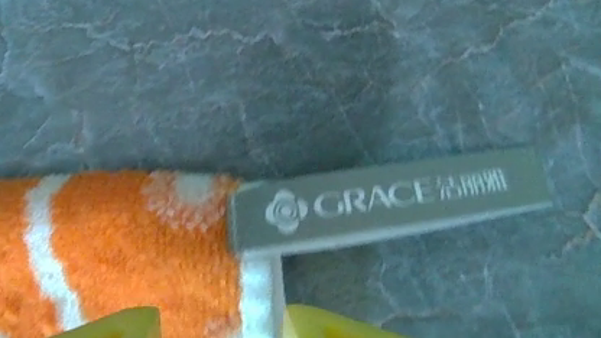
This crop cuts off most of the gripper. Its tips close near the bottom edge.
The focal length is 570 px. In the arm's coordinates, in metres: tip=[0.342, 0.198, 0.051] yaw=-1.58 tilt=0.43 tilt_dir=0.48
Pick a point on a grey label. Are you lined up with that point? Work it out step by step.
Grey label: at (395, 200)
Going straight down, the gripper lands at: (240, 292)
Error right in the image ≈ 0.030 m
Error up in the image ≈ 0.017 m
Image right, in the arm's axes = (cos(yaw), sin(yaw)) = (cos(-1.58), sin(-1.58)) = (-0.009, -1.000)
Image up, in the arm's axes = (-sin(yaw), cos(yaw)) = (1.000, -0.009)
Move = error right · image right + error up · image up = 0.030 · (-0.009, -1.000) + 0.017 · (1.000, -0.009) = (0.017, -0.030) m
Goal = tip + move = (0.342, 0.198) + (0.017, -0.030) = (0.359, 0.168) m
Length of the move = √(0.017² + (-0.030)²) = 0.034 m
Lined up (within 0.02 m)? 0.034 ≥ 0.02, so no
